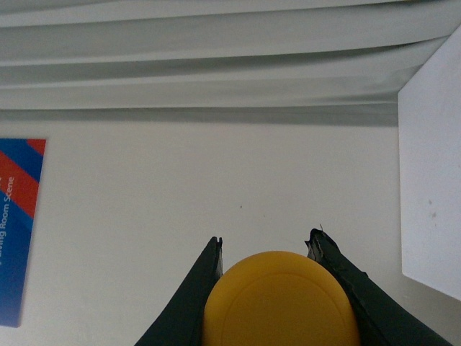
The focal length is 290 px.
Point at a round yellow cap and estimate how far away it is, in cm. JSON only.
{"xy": [281, 302], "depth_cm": 6.4}
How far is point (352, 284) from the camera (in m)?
0.07
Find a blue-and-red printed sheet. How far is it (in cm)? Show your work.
Pixel: (18, 231)
Edges: (23, 139), (23, 297)
Apparent size = 297 - 139 = 158 px
Actual size ~ 48.8 cm
Depth = focal length * actual size / apparent size = 290 * 48.8 / 158 = 89.6 cm
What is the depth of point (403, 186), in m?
0.71
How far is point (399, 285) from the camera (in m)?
0.69
